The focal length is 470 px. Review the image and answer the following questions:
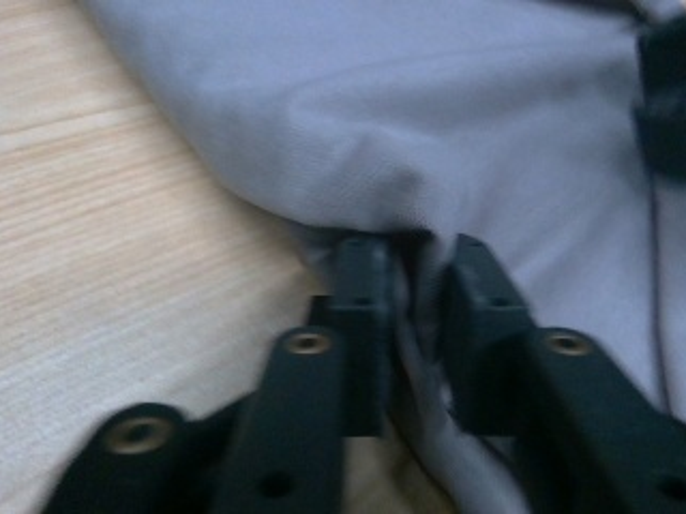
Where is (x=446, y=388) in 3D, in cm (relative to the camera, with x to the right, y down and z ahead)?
(2.0, 2.5, 8.7)

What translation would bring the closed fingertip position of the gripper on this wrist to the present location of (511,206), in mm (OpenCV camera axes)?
(30, -21, 10)

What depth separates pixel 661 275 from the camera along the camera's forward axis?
0.116m

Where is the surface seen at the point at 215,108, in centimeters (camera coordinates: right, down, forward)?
(-3.0, -3.5, 11.1)

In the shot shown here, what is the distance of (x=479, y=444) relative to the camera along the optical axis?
8.3 centimetres

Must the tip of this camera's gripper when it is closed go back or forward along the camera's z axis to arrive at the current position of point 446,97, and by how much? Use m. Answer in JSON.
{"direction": "forward", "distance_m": 0.027}

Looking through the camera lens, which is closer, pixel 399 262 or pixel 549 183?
pixel 399 262

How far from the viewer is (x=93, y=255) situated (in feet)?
0.378

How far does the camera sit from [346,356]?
0.251 feet

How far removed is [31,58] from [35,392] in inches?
4.13

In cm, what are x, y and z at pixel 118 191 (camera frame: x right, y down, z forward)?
(-5.9, -1.7, 12.5)

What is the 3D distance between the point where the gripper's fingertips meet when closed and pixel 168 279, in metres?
0.057

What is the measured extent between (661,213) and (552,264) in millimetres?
46

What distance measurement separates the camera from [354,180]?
10.1 cm

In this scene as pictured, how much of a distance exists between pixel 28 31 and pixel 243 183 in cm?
10.4

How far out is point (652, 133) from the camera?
0.356ft

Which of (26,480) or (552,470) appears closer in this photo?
(552,470)

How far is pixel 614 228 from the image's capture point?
0.409 feet

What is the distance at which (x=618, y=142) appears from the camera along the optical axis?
149mm

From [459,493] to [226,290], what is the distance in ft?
0.223

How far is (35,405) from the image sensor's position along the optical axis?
9.8 centimetres

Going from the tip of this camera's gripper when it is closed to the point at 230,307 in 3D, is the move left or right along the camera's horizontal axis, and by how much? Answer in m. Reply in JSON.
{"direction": "left", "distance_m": 0.042}

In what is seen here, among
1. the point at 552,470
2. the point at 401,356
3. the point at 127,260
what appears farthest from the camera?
the point at 127,260

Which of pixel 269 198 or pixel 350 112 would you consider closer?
pixel 269 198

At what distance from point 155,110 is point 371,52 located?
71 millimetres

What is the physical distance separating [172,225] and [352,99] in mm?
58

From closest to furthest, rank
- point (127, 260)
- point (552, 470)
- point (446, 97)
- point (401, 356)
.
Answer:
point (552, 470) → point (401, 356) → point (127, 260) → point (446, 97)
